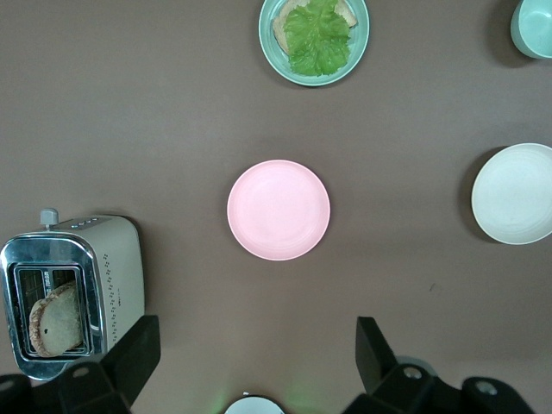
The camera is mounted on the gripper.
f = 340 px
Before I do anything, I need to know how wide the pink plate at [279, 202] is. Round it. about 20 cm
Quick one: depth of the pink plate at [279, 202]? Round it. about 67 cm
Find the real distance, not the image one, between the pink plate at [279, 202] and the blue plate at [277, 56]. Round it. about 27 cm
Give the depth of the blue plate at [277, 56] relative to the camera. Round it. about 61 cm
